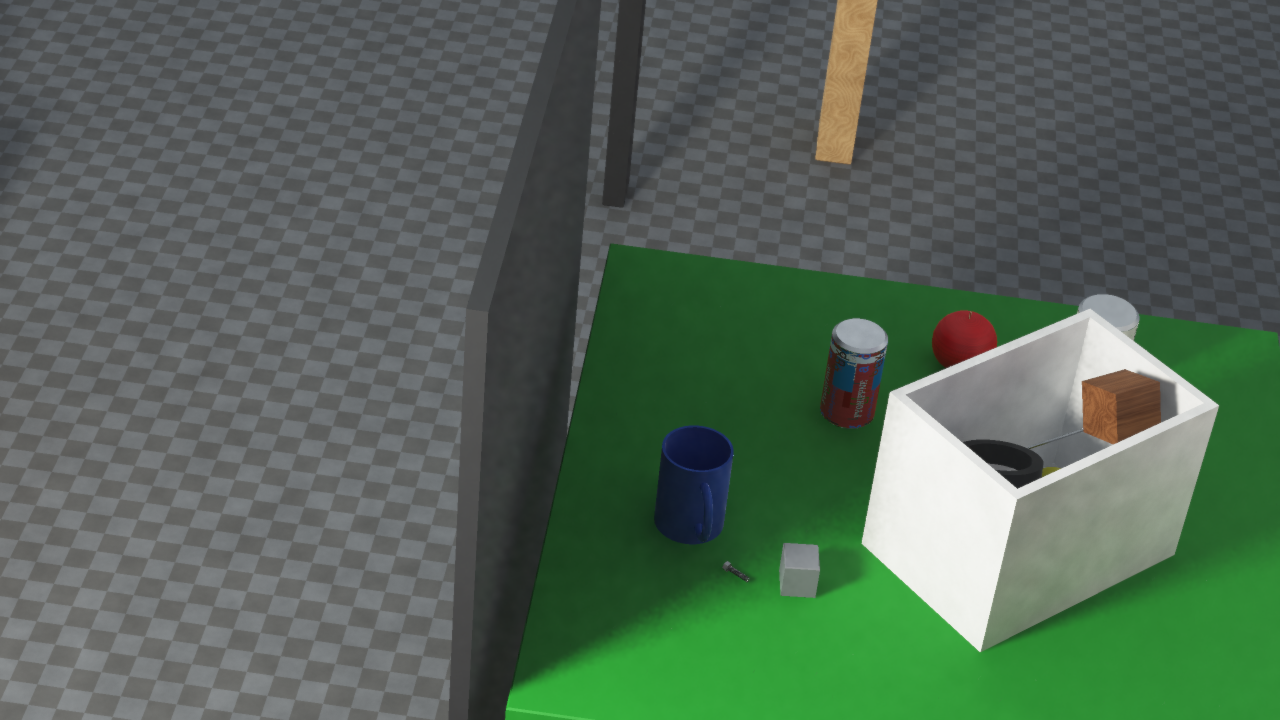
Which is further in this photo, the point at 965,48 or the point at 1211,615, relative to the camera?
the point at 965,48

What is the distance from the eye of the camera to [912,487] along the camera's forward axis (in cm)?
254.0

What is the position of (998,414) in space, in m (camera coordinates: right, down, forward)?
(0.404, 0.061, 2.654)

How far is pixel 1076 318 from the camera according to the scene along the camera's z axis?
2.65m

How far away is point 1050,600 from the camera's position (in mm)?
2563

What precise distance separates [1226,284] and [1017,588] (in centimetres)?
200.8

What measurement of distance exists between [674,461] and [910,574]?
0.956 ft

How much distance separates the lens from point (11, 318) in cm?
398.5

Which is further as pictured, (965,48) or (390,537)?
(965,48)

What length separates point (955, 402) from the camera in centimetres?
258.6

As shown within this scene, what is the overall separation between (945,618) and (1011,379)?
28.0cm

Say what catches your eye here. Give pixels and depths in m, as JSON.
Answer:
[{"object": "mug", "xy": [693, 484], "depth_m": 2.576}]

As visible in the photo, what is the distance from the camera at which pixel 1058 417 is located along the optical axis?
8.981ft

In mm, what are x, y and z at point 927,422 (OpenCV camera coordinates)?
(303, 66, 2483)

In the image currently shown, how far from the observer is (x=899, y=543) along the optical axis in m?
2.59

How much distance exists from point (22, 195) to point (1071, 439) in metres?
2.26

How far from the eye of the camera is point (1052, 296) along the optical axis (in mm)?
4278
